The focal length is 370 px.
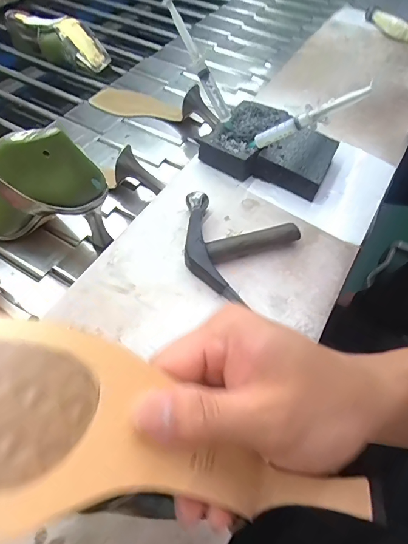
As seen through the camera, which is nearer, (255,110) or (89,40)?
(255,110)

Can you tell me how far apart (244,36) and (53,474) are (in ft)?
3.476

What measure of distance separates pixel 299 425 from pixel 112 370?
85 millimetres

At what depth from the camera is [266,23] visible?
943mm

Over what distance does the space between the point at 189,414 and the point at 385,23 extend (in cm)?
88.1

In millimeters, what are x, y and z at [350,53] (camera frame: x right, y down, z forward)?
(276, -411, 704)

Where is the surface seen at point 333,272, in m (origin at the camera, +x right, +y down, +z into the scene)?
(0.146, 0.000, 0.423)

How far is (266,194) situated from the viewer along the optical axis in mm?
484

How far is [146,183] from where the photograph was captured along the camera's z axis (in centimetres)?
53.3

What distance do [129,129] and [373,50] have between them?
17.87 inches

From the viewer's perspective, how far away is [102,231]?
0.478 metres

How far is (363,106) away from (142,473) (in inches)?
24.88

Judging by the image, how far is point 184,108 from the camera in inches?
24.74

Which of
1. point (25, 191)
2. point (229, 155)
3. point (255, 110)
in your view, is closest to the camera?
point (25, 191)

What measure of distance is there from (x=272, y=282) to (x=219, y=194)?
0.480 ft

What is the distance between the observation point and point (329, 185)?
498 millimetres

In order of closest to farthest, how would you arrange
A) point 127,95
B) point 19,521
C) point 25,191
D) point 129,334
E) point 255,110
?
point 19,521
point 129,334
point 25,191
point 255,110
point 127,95

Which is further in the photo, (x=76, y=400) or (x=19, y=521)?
(x=76, y=400)

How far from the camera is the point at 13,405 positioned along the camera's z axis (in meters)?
0.141

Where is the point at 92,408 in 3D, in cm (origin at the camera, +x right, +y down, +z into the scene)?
(-4.7, 5.7, 15.7)

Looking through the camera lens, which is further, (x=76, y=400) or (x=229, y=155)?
(x=229, y=155)

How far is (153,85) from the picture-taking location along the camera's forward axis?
74.3 cm

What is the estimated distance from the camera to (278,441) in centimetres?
16.1
